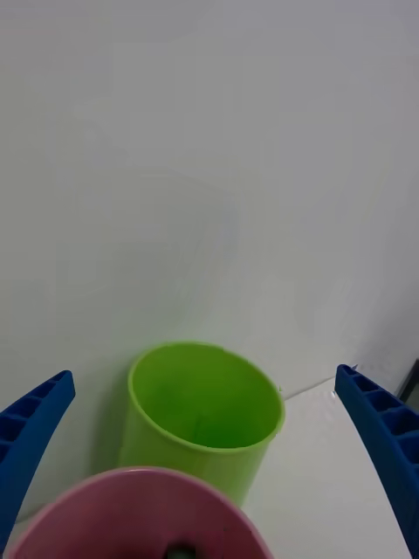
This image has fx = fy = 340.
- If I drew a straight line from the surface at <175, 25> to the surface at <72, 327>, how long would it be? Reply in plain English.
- The segment joining the surface at <175, 25> and the surface at <72, 327> has a length of 0.273 m.
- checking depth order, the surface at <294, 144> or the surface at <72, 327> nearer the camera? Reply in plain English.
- Comparing the surface at <294, 144> and the surface at <72, 327>, the smaller distance from the camera belongs to the surface at <72, 327>.
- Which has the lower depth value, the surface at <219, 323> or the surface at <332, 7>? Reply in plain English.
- Comparing how far the surface at <219, 323> and the surface at <332, 7> are from the camera, the nearer is the surface at <332, 7>.
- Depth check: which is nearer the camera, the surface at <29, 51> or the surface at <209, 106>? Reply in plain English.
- In the comparison between the surface at <29, 51> and the surface at <209, 106>, the closer to the camera is the surface at <29, 51>.
